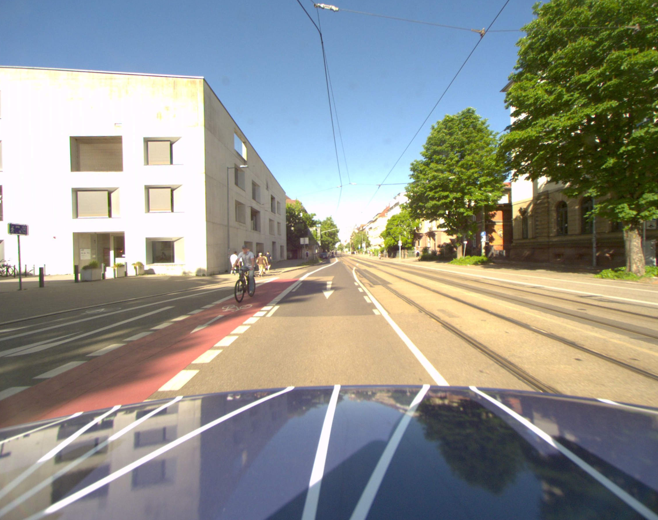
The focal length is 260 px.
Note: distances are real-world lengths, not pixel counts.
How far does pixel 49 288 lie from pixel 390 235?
159 feet

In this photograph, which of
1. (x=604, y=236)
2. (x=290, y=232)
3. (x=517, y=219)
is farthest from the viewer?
(x=290, y=232)

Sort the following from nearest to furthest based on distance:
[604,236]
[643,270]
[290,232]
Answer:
[643,270], [604,236], [290,232]

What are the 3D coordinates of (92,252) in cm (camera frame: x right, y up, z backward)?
(-1743, 58, -2007)

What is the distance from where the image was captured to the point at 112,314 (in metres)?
8.14

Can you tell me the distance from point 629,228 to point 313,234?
1313 inches

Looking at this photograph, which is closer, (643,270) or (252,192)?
(643,270)

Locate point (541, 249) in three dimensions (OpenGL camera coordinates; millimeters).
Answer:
(19515, 1010, -23514)

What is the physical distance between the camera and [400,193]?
7634 centimetres

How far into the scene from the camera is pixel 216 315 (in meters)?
7.37

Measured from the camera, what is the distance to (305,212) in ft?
204

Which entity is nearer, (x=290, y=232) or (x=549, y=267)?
(x=549, y=267)

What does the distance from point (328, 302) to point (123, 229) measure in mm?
17494

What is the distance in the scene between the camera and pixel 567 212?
75.5 feet

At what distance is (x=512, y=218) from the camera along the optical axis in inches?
1332

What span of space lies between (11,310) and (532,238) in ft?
114

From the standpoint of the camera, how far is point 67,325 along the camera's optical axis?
687 centimetres

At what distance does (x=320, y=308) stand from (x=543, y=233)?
83.2 ft

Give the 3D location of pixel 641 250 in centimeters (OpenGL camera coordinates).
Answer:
(1686, 54, -1358)

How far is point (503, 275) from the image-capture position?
14.9 meters

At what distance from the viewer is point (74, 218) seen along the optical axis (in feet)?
61.4

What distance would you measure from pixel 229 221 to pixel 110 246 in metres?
9.57
